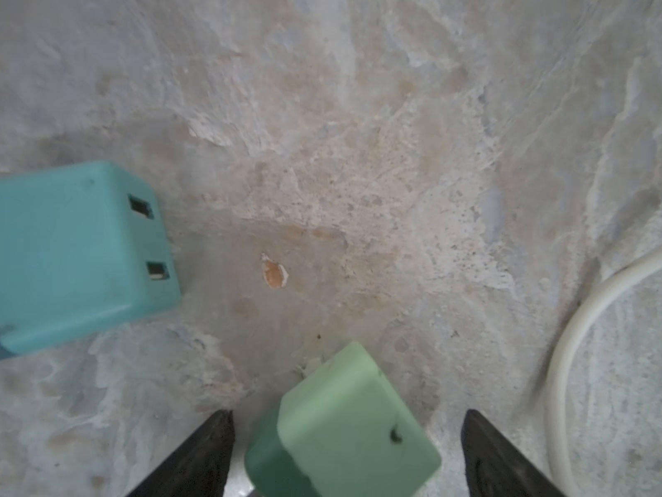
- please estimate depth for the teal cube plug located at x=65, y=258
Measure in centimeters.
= 7.1
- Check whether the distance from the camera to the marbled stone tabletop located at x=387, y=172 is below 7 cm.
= No.
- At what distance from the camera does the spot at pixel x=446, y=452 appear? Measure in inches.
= 4.0
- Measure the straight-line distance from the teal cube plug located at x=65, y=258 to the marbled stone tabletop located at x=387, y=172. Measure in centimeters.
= 9.8
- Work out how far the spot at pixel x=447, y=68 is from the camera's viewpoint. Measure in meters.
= 0.111
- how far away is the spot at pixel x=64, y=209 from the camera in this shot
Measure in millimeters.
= 72
